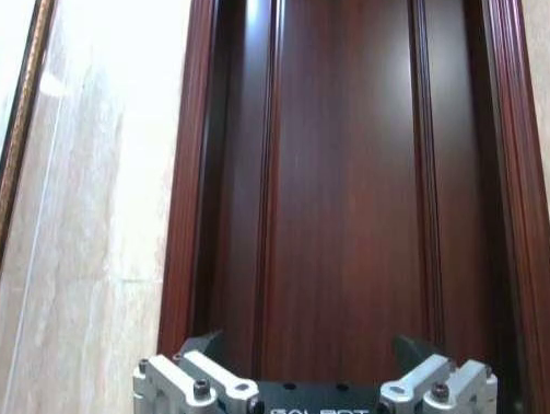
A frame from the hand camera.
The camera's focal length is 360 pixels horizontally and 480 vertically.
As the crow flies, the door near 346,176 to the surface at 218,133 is 36.3 centimetres.
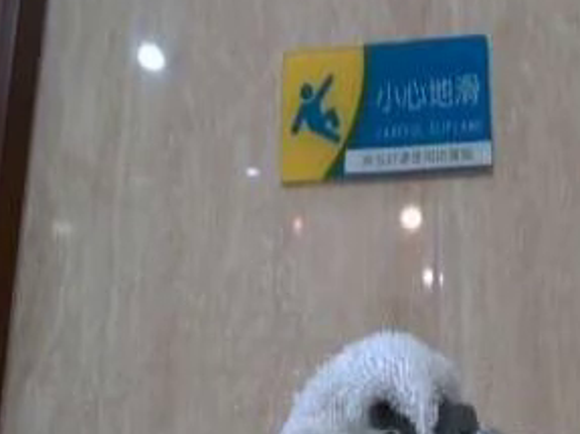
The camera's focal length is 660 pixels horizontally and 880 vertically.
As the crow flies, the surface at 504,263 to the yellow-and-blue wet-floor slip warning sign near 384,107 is 9.1 centimetres.
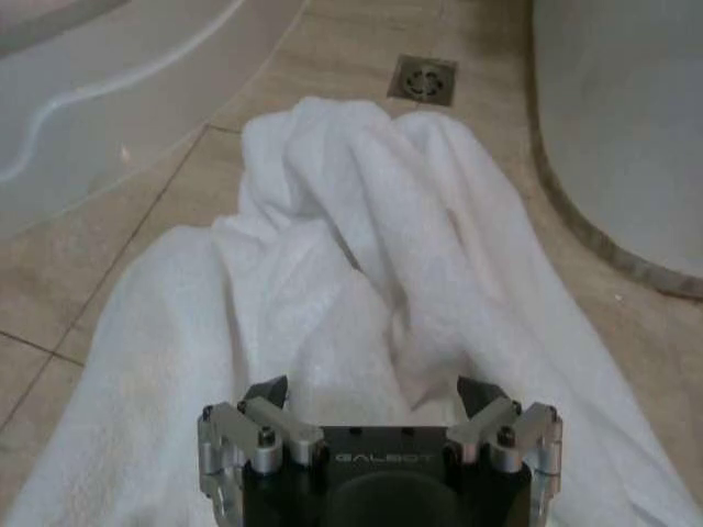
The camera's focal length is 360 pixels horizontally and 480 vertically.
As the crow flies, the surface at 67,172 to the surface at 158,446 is 34.3 centimetres.
